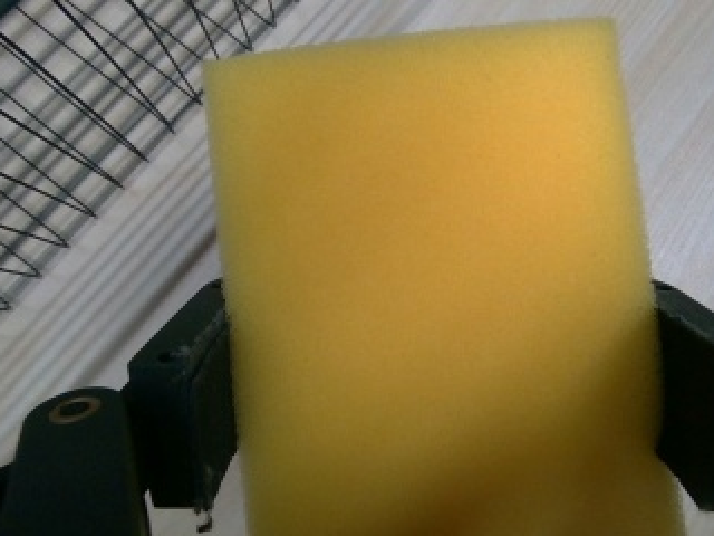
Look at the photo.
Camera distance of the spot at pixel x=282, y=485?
Approximately 7.7 centimetres

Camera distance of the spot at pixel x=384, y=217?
Approximately 7.2 centimetres

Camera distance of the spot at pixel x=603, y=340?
Approximately 7.3 centimetres

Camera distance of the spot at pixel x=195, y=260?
Approximately 17.2 centimetres

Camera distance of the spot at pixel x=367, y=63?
Approximately 7.1 centimetres

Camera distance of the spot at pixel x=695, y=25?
Approximately 18.1 centimetres

